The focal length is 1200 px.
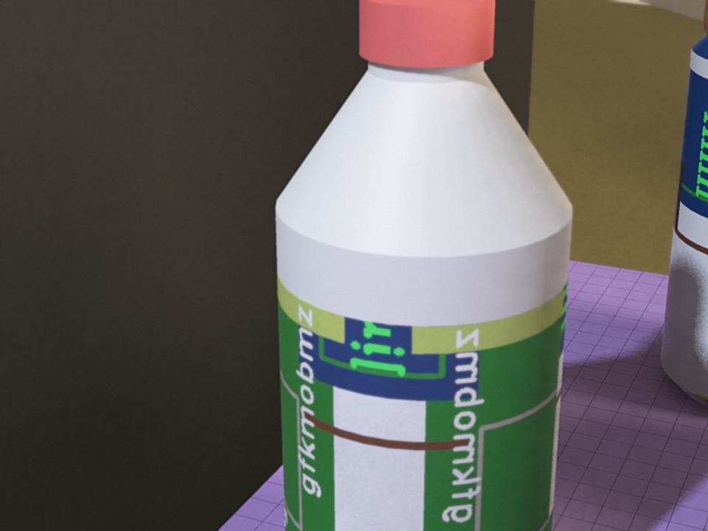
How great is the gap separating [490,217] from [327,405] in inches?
2.28

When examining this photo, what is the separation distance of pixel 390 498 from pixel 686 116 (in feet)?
0.641

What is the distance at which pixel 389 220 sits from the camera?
0.255 meters

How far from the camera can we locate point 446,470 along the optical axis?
0.272 metres

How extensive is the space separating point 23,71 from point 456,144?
1.256ft

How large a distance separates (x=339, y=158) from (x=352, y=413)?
57 mm

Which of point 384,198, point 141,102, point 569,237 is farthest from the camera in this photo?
point 141,102

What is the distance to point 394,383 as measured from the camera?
264 millimetres

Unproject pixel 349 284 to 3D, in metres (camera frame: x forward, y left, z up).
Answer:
(0.260, 0.001, -0.004)

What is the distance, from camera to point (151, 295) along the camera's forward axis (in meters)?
0.689

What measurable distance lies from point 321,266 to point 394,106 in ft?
0.125

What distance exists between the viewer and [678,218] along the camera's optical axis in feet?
1.365

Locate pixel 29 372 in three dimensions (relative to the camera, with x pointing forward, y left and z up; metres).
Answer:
(0.634, 0.171, -0.057)

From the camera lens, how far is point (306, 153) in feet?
2.505

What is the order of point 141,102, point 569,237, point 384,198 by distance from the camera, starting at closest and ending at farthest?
point 384,198 → point 569,237 → point 141,102

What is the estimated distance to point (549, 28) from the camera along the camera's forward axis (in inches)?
183.07

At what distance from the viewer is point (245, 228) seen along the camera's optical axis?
73.7cm

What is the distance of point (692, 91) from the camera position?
0.397 meters

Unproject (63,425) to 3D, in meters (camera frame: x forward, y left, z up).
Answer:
(0.661, 0.159, -0.088)

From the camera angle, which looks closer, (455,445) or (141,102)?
(455,445)

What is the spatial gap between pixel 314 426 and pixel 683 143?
19.5cm

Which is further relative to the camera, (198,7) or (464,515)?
(198,7)
